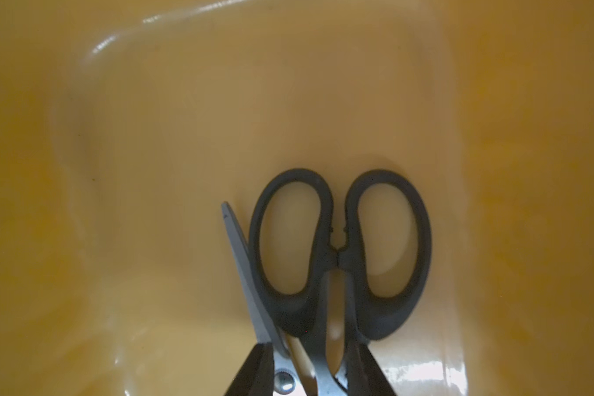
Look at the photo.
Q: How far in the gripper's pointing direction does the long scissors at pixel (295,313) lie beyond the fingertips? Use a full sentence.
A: The along-axis distance from the fingertips to the long scissors at pixel (295,313) works out to 1.1 centimetres.
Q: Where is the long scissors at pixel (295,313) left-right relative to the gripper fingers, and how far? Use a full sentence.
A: The left/right displacement of the long scissors at pixel (295,313) relative to the tool tip is 0.7 centimetres left.
